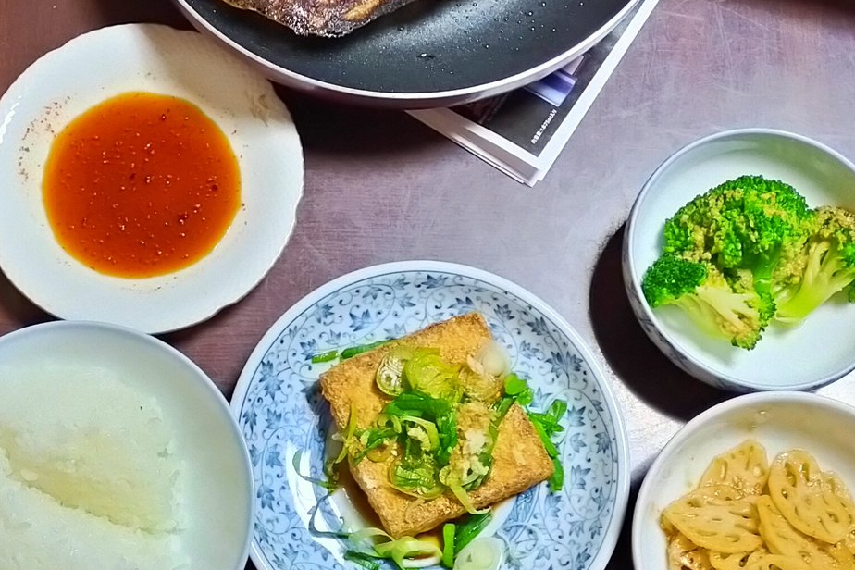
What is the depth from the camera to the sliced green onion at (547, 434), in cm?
48.6
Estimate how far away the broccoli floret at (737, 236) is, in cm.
47.9
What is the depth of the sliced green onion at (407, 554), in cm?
47.4
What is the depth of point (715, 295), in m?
0.473
